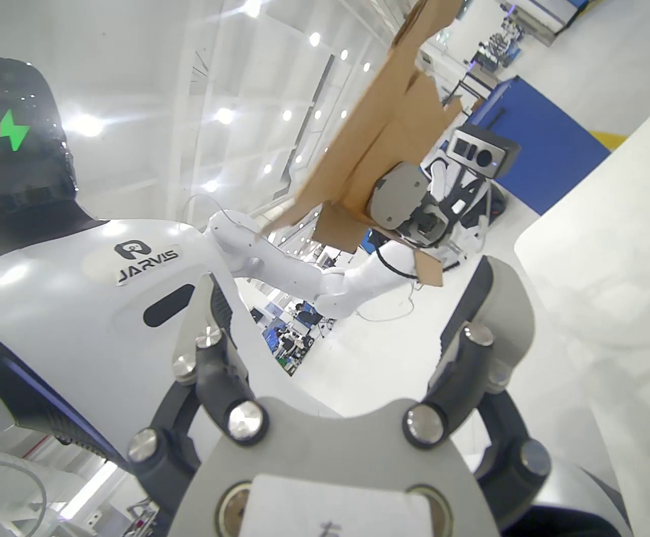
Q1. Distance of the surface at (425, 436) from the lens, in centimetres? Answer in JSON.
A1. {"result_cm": 5.2}

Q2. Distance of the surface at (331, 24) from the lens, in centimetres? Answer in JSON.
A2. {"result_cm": 487.5}

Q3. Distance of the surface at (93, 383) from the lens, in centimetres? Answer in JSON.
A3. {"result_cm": 20.8}

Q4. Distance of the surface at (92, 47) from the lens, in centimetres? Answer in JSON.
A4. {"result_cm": 253.5}

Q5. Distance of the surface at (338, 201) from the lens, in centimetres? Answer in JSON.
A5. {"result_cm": 18.4}

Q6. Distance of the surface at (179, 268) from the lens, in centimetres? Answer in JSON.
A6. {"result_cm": 29.6}

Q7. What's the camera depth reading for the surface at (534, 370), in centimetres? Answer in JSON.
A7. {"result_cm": 102.7}

